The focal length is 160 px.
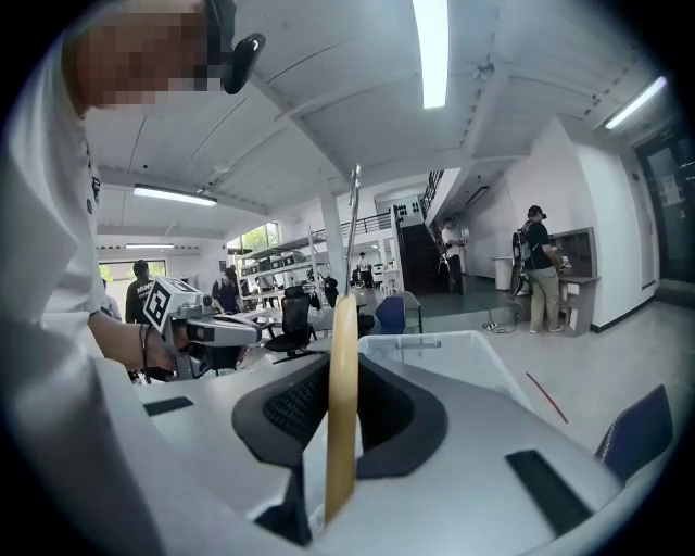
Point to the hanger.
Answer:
(342, 402)

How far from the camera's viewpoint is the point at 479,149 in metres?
1.700

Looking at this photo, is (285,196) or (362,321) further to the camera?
(285,196)

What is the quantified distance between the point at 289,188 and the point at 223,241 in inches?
123.46

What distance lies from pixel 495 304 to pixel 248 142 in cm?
429.9

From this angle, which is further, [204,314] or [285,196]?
[285,196]

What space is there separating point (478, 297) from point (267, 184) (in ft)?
15.030

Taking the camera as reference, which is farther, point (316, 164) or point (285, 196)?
point (285, 196)

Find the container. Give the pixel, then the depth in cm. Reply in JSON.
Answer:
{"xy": [456, 353], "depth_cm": 48.6}

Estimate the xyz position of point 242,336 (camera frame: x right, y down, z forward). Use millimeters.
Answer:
(-144, 84, 193)

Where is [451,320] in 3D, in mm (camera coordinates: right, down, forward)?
(1624, 742, 2296)

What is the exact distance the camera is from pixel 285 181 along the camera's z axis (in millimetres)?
2506

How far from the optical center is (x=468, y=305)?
8.327ft

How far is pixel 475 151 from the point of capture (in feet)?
5.732

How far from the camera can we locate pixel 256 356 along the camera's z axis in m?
2.472

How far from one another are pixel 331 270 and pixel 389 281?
2524 millimetres

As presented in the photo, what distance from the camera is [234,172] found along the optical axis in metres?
1.871

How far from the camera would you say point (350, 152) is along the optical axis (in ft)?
6.741

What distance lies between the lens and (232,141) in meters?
1.325
